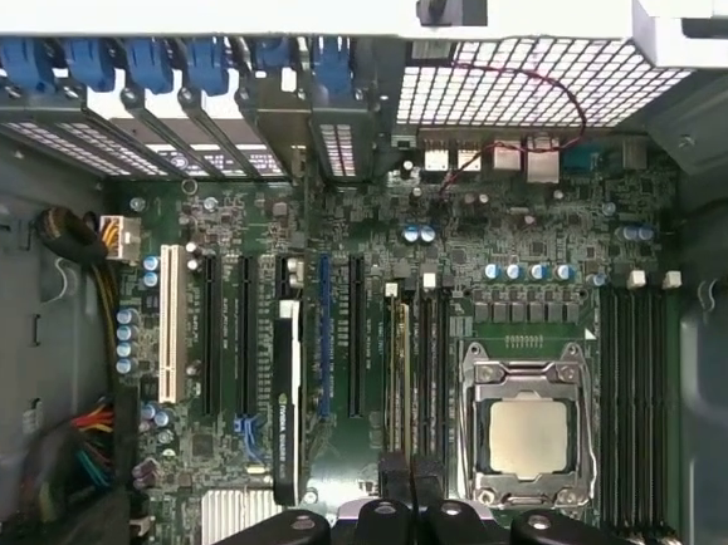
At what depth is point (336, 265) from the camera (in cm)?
28.6

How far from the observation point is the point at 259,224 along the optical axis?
0.941ft

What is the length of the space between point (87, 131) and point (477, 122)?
17.4 cm

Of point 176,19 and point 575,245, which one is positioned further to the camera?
point 575,245

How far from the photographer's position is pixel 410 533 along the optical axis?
0.105 meters

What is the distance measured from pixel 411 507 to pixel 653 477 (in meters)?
0.222

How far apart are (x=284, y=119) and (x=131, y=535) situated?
0.783ft

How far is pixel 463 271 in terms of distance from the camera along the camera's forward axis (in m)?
0.284

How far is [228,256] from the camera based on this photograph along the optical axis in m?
0.286

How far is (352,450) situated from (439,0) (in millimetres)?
228

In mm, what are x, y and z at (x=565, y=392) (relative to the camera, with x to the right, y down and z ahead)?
(112, 67, 273)

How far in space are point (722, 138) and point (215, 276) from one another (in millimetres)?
251

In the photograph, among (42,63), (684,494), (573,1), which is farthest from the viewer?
(684,494)

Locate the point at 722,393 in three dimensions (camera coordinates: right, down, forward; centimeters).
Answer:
(18.7, 6.3, 25.1)

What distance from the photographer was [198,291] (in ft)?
0.930

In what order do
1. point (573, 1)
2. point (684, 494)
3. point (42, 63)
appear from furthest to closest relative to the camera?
point (684, 494), point (42, 63), point (573, 1)

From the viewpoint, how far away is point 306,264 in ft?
0.701

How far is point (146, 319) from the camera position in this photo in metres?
0.283

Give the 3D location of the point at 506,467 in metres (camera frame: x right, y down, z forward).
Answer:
(0.079, 0.109, 0.271)

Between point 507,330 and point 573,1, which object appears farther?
point 507,330

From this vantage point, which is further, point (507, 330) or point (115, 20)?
point (507, 330)

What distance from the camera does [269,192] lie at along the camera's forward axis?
11.32 inches

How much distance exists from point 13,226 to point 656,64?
250mm
